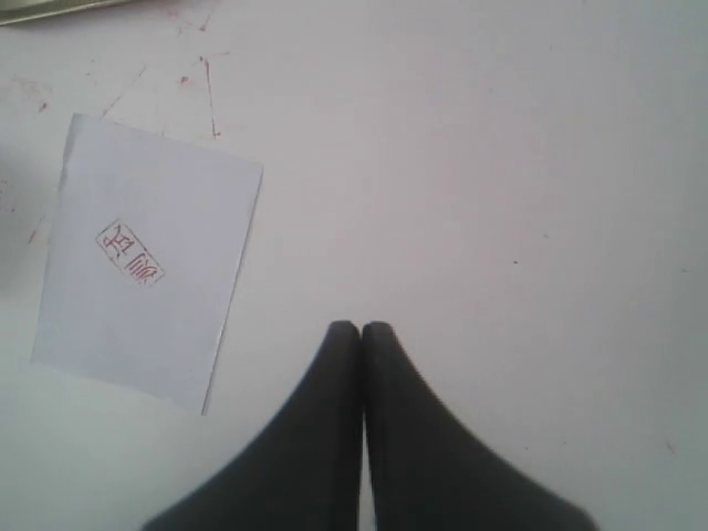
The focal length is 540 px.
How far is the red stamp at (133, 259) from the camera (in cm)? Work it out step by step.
Actual size ≈ 3.9 cm
Endpoints: (106, 229), (154, 283)
Size in the image = √((154 - 106)² + (283 - 229)²) = 72 px
Depth = focal length × actual size / size in the image = 540 × 3.9 / 72 = 29.2 cm
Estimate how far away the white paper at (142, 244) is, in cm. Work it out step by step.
Actual size ≈ 13.8 cm
Endpoints: (108, 381), (169, 141)
Size in the image = √((169 - 108)² + (381 - 141)²) = 248 px
Depth = focal length × actual size / size in the image = 540 × 13.8 / 248 = 30.0 cm
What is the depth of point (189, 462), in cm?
30.7
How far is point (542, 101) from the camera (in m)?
0.27
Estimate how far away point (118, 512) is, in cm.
31.4
